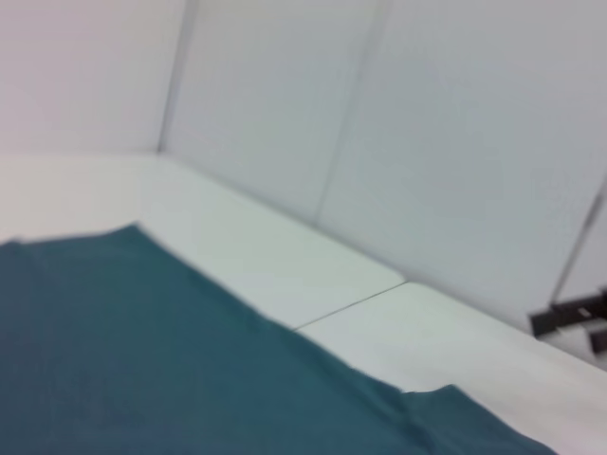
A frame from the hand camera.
How much further from the camera does the spot at pixel 483,111 appear to be than the spot at pixel 65,344?
30.7cm
Figure out whether the spot at pixel 183,210 or the spot at pixel 463,414 is nearer the camera.
The spot at pixel 463,414
Which one is closer to the lens, the spot at pixel 517,364 or the spot at pixel 473,83, in this image?
The spot at pixel 517,364
What depth does the camera see the spot at pixel 48,21 at?
87.5cm
Give an estimate of the distance between the spot at pixel 183,210 and the spot at pixel 463,414.
51.3cm
